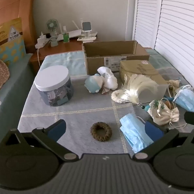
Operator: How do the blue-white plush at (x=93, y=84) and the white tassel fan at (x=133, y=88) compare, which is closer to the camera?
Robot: The white tassel fan, I think.
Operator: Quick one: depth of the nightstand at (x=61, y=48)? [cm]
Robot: It's about 74.5cm away.
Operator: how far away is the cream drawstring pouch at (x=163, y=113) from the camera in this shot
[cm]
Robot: Depth: 25.6cm.
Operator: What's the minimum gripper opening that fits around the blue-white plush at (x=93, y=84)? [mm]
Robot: Maybe 49mm.
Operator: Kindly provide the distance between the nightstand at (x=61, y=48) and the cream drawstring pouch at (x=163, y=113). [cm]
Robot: Estimated: 73.9cm.
